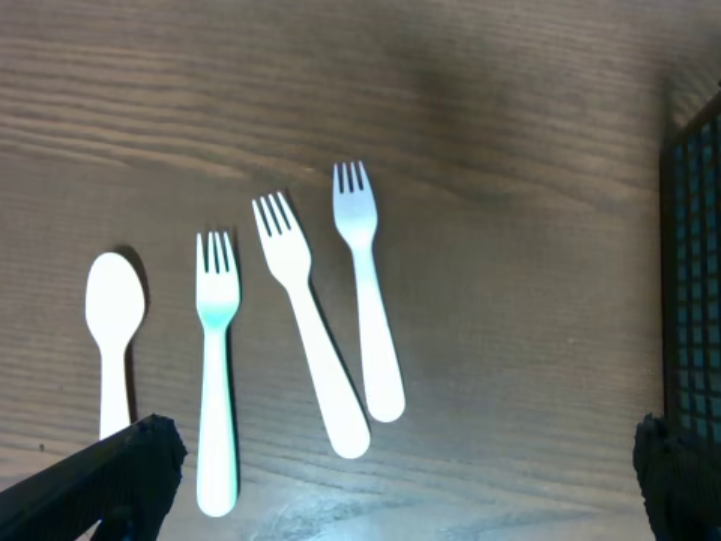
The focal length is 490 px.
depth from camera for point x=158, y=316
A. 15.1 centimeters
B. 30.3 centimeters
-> B. 30.3 centimeters
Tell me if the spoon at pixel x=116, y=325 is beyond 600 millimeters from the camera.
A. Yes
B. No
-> B. No
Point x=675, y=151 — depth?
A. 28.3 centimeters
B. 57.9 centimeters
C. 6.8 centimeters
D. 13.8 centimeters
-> A. 28.3 centimeters
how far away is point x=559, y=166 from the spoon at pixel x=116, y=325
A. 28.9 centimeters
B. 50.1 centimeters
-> A. 28.9 centimeters
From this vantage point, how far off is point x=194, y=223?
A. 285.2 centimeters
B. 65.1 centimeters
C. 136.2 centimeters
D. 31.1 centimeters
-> D. 31.1 centimeters
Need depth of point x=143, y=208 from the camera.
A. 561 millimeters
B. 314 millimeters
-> B. 314 millimeters
